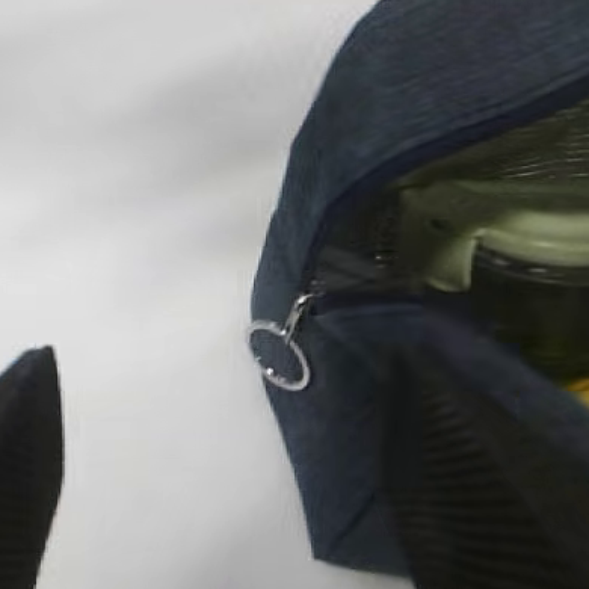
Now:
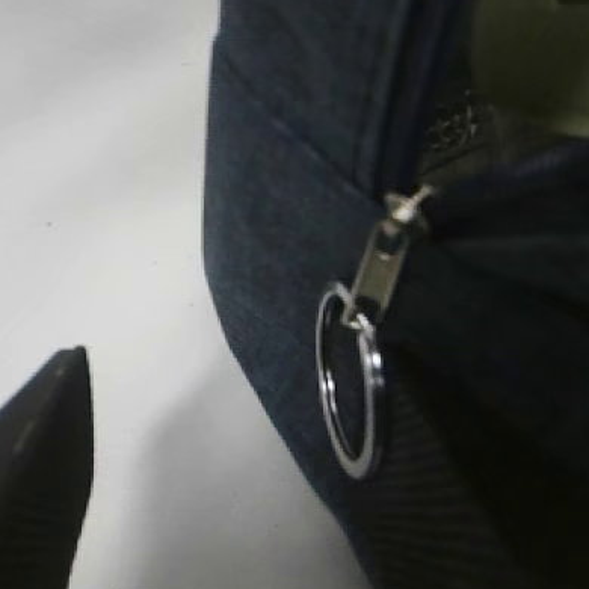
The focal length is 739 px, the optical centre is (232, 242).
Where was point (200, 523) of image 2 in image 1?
[197, 414]
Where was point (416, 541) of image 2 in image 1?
on the gripper
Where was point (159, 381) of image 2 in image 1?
[194, 344]
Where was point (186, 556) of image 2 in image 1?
[187, 427]
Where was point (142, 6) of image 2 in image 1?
[238, 126]
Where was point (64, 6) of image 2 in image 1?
[191, 115]
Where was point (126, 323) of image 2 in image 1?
[183, 310]
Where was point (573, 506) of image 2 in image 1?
on the gripper
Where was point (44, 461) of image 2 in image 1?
on the gripper
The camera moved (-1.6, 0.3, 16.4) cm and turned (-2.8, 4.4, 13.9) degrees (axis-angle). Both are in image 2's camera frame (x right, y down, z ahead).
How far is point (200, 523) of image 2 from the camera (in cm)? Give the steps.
In image 1: (197, 414)
Lens distortion: small
Corrected for the turn = (197, 414) rotated by (2.8, -4.4, -13.9) degrees = (179, 387)
Shift in y = 387 - 523 = -136 px
Pixels from centre = 387 - 242 = 145 px
Depth = (focal length * move down - pixels from centre * move ahead) / shift = (739 * 0.3 - 145 * 16.4) / (-136) = (221.7 - 2378) / (-136) = -2156.3 / (-136) = 15.9 cm
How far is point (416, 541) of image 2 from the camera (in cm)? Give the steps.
In image 1: it moves with the camera, so can't triangulate
Depth by eye ~ 9.6 cm
